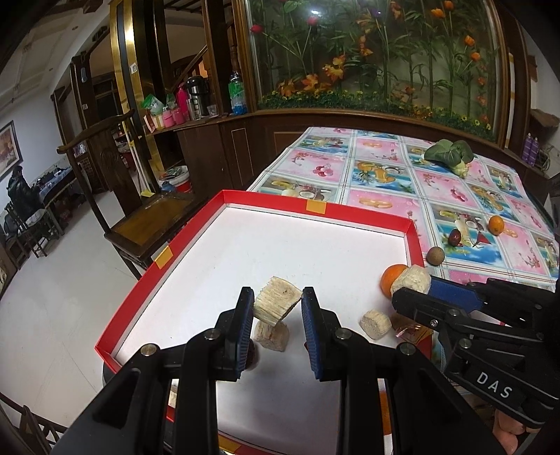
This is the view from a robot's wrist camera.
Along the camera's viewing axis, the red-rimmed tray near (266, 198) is 11.1 inches out.
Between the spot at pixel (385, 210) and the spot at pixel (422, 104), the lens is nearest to the spot at pixel (385, 210).
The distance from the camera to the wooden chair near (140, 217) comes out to 34.1 inches.
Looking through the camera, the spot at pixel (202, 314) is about 7.1 inches away.
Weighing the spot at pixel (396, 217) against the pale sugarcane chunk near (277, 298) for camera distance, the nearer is the pale sugarcane chunk near (277, 298).
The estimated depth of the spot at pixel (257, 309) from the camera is 4.3 inches.
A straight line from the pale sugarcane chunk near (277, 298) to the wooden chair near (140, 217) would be 39.5 inches long.
